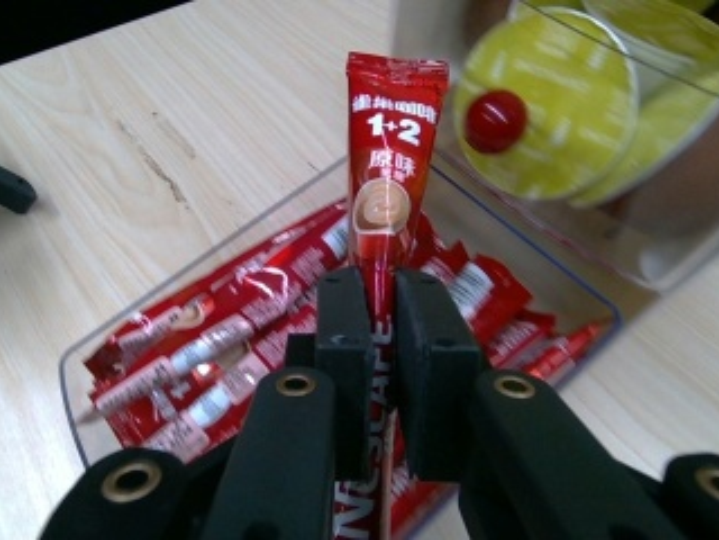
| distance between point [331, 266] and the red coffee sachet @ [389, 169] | 9 cm |
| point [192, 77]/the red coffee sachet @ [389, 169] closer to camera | the red coffee sachet @ [389, 169] |
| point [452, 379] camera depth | 7 cm |
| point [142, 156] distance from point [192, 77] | 9 cm |
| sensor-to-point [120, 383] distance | 15 cm |
